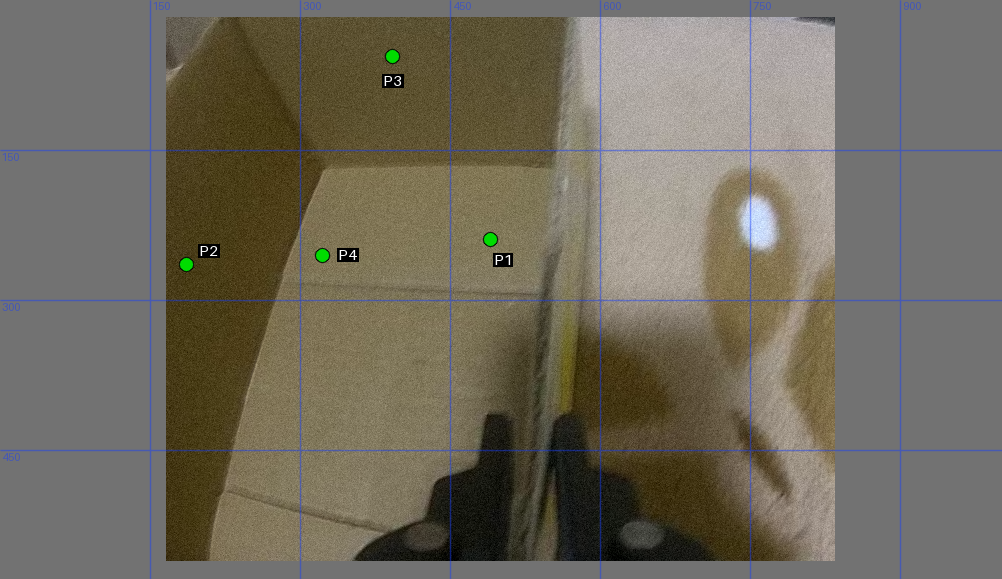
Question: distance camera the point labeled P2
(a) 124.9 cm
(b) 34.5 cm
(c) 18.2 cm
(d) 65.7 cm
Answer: c

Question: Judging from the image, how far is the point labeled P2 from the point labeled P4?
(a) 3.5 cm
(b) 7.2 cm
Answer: b

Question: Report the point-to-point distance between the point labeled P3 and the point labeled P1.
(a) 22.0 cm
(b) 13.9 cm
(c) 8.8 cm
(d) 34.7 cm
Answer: c

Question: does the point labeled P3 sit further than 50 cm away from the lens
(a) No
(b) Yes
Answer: a

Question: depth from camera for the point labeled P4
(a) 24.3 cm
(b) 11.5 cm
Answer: a

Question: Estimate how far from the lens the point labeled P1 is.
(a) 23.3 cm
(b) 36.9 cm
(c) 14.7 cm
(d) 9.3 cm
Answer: a

